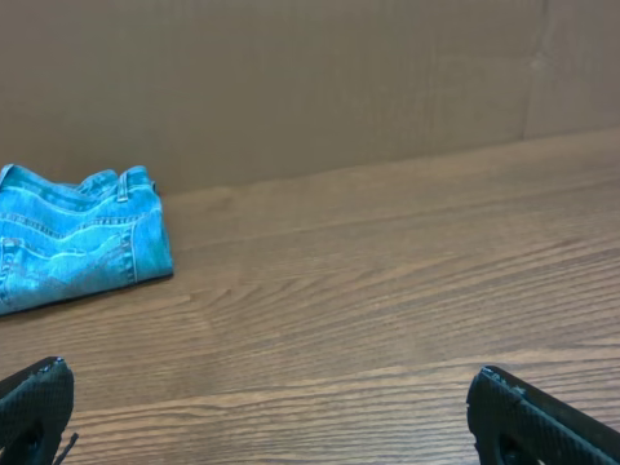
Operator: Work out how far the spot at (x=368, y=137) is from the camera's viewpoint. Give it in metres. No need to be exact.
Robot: 0.60 m.
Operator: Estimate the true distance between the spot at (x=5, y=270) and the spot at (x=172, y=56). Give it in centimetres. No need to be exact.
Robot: 31 cm.
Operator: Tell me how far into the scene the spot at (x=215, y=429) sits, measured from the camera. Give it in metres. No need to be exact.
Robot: 0.27 m.
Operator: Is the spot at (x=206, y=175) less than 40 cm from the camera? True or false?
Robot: False.
